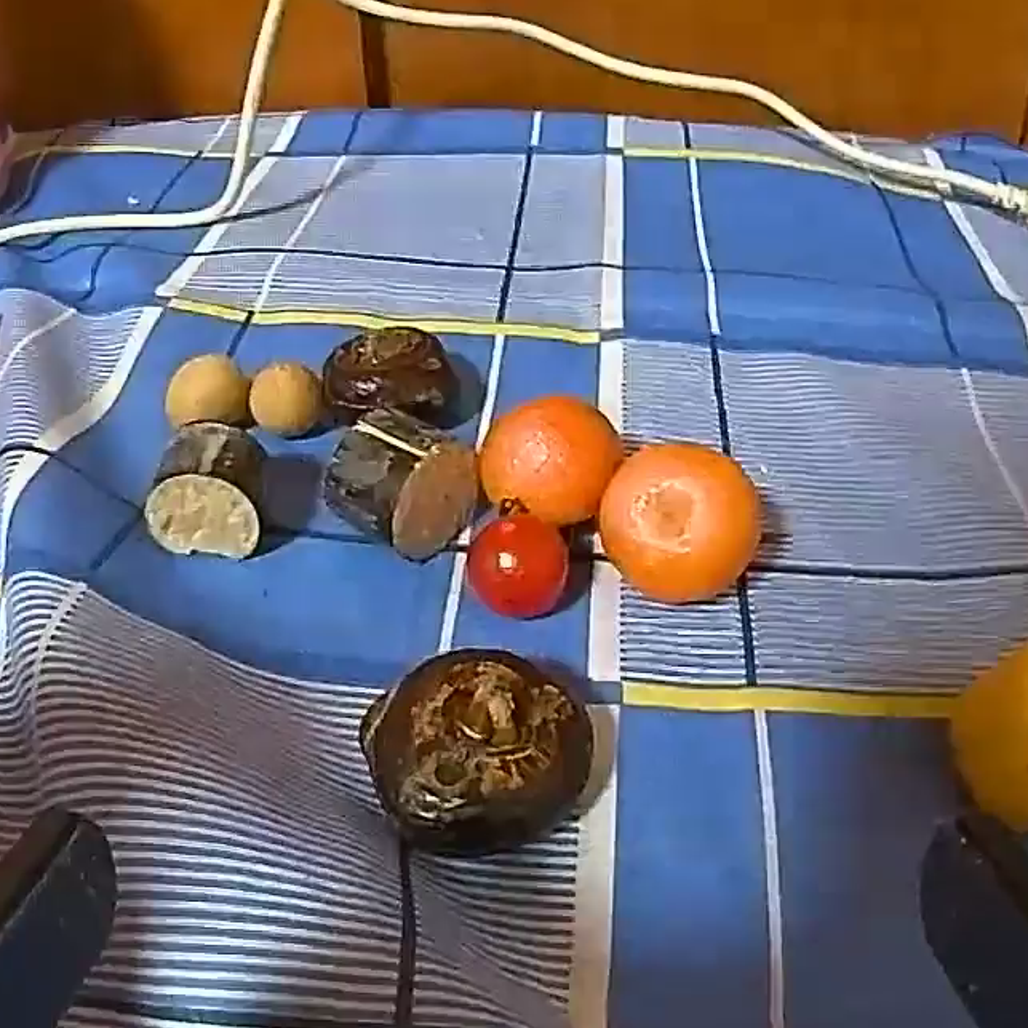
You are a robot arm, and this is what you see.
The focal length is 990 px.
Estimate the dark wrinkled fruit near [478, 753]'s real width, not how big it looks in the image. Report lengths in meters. 0.048 m
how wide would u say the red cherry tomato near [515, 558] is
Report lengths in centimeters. 2.5 cm
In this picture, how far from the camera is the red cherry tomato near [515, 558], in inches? 9.7 in
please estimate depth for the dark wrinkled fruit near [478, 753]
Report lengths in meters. 0.198 m
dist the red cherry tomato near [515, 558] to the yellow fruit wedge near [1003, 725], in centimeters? 12.6 cm
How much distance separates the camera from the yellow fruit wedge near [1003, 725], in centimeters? 20.4 cm
